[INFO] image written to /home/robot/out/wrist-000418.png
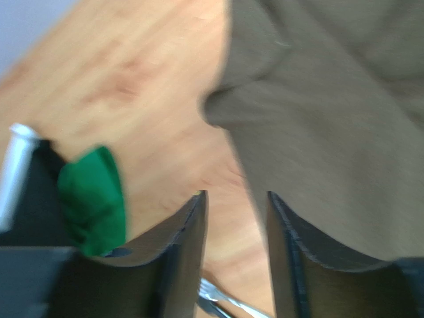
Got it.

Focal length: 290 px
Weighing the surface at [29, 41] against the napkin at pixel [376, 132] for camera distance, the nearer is the napkin at pixel [376, 132].
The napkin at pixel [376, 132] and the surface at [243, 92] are 15.7 centimetres apart.
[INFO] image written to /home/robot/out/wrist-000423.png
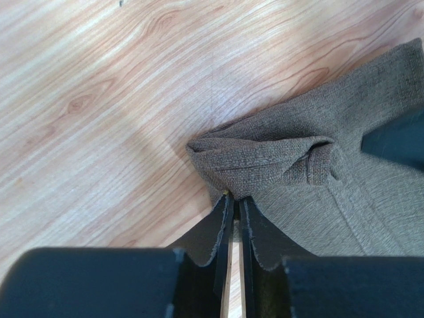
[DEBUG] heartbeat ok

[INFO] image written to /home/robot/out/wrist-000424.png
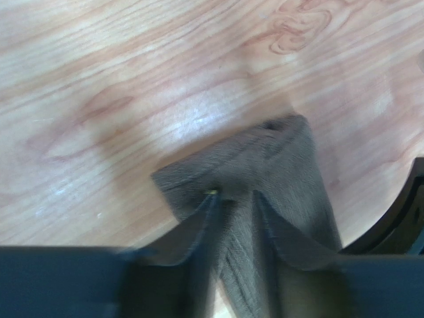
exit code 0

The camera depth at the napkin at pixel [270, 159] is 16.6 centimetres.
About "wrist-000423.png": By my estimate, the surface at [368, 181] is 18.9 centimetres from the camera.
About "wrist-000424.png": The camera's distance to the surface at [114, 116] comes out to 14.1 centimetres.
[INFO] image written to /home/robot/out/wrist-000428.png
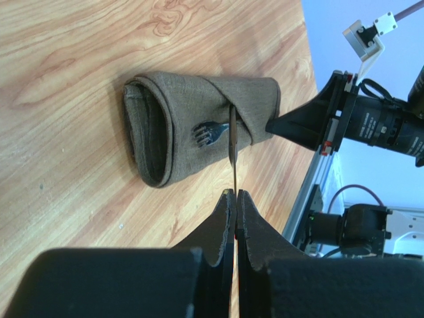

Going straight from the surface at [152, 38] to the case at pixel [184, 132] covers 8.4 centimetres.
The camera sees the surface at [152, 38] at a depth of 24.8 centimetres.
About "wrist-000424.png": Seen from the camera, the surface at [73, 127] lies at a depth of 13.7 centimetres.
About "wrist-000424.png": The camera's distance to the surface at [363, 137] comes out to 19.0 centimetres.
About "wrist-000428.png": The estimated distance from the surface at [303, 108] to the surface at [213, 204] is 17.0 centimetres.
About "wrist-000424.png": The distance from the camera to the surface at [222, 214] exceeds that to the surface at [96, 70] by 3.1 centimetres.
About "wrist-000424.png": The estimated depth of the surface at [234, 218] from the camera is 16.8 centimetres.
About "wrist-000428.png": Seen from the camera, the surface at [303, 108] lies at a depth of 36.1 centimetres.
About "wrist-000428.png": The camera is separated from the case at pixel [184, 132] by 25.5 centimetres.
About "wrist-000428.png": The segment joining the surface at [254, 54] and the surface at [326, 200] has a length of 44.6 centimetres.
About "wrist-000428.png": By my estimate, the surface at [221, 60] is 33.0 centimetres from the camera.
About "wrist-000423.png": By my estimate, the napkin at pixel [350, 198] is 18.8 centimetres from the camera.
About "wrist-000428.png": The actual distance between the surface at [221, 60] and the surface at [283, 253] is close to 29.2 centimetres.
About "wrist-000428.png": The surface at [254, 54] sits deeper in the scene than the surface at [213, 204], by 7.6 centimetres.
